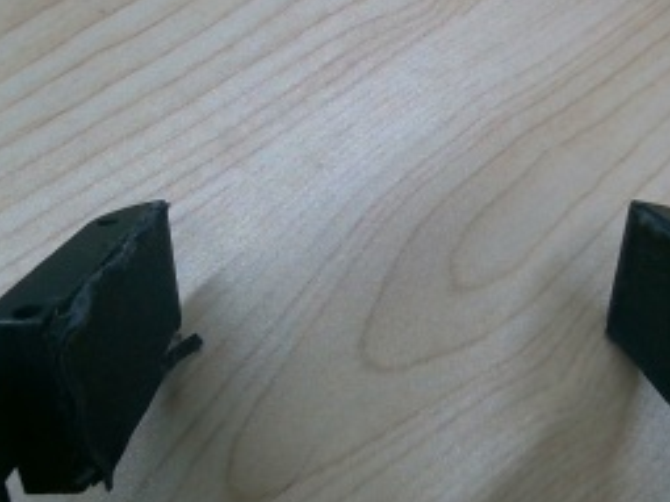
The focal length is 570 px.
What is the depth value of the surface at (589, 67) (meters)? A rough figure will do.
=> The surface at (589, 67) is at a depth of 0.12m.
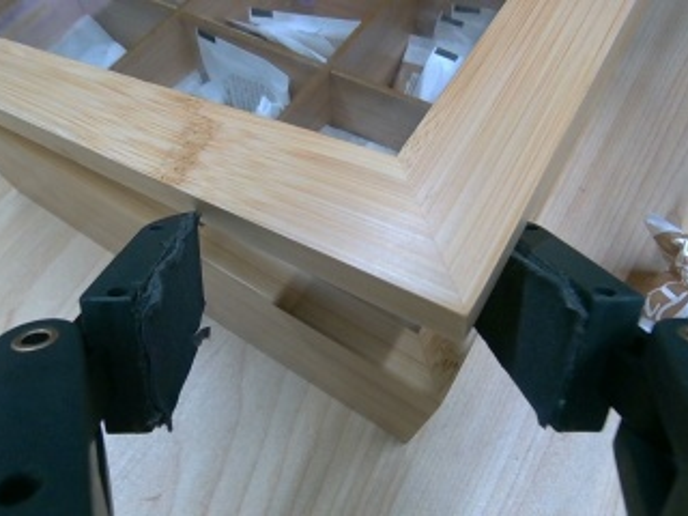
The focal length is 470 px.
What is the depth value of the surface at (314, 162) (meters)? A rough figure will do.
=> The surface at (314, 162) is at a depth of 0.10m.
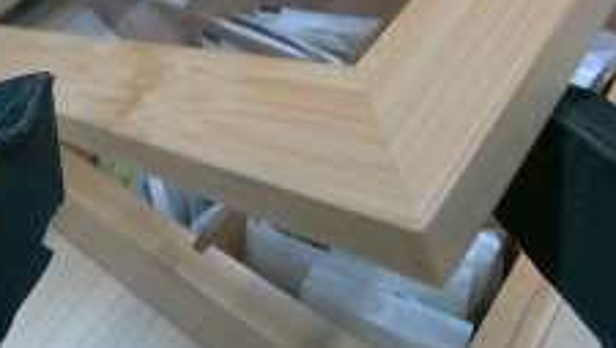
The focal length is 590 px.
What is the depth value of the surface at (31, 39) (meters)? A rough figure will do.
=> The surface at (31, 39) is at a depth of 0.18m.
